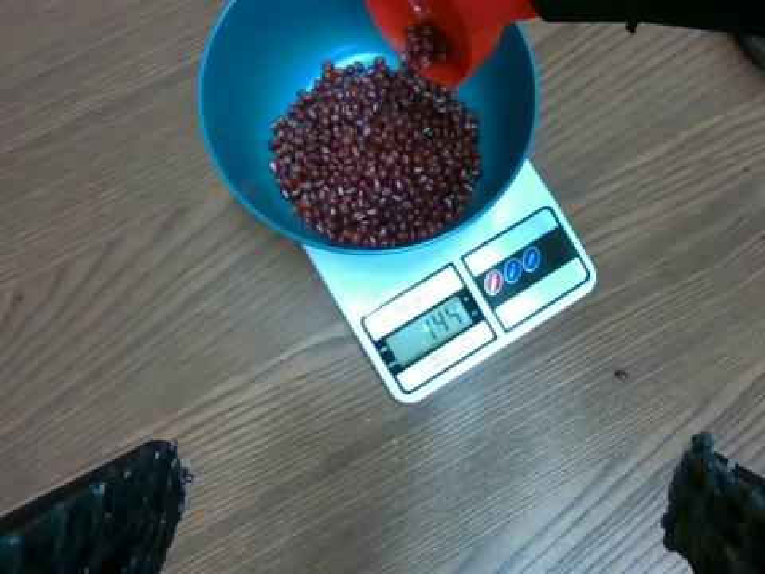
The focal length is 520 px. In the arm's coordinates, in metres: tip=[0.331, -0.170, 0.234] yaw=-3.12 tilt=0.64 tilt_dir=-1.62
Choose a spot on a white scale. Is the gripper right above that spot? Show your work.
White scale: pixel (439, 302)
Where the gripper would land: (413, 409)
Gap right in the image: about 0.015 m
Gap up in the image: about 0.066 m
Image right, in the arm's axes = (cos(yaw), sin(yaw)) = (cos(-3.12), sin(-3.12)) = (-1.000, -0.022)
Image up, in the arm's axes = (-sin(yaw), cos(yaw)) = (0.022, -1.000)
Move = gap right * image right + gap up * image up = 0.015 * (-1.000, -0.022) + 0.066 * (0.022, -1.000) = (-0.014, -0.066) m
New position = tip + move = (0.331, -0.170) + (-0.014, -0.066) = (0.317, -0.236) m
Length of the move = sqrt((-0.014)^2 + (-0.066)^2) = 0.067 m
Lined up (within 0.02 m)? 0.067 >= 0.02, so no
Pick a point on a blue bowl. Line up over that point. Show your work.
Blue bowl: pixel (271, 40)
Where the gripper would land: (413, 409)
Gap right in the image: about -0.083 m
Gap up in the image: about 0.203 m
Image right, in the arm's axes = (cos(yaw), sin(yaw)) = (cos(-3.12), sin(-3.12)) = (-1.000, -0.022)
Image up, in the arm's axes = (-sin(yaw), cos(yaw)) = (0.022, -1.000)
Move = gap right * image right + gap up * image up = -0.083 * (-1.000, -0.022) + 0.203 * (0.022, -1.000) = (0.087, -0.201) m
New position = tip + move = (0.331, -0.170) + (0.087, -0.201) = (0.418, -0.371) m
Length of the move = sqrt(0.087^2 + (-0.201)^2) = 0.219 m
Already lined up (within 0.02 m)? 0.219 >= 0.02, so no
